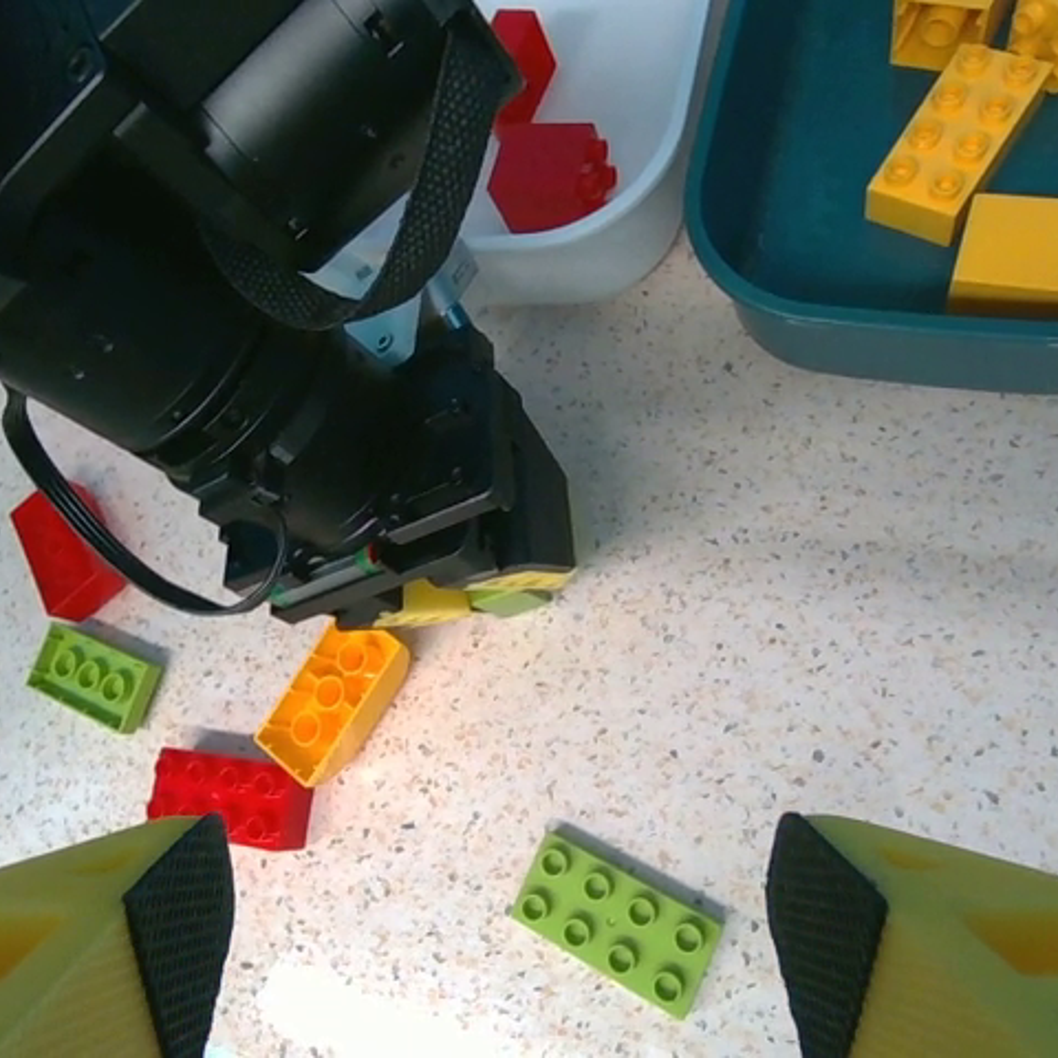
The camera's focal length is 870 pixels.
1. To slide the green brick at (578, 902) horizontally in the image until it touches the yellow brick at (984, 98), which way does the green brick at (578, 902) move, left or right?
Right
2. Sharing only one half of the picture, right or left, which half would mostly show the yellow brick at (984, 98)?
Right
3. Taking the top-left corner as the origin, which would have the minimum y pixel coordinate, the yellow brick at (984, 98) or the green brick at (578, 902)?
The yellow brick
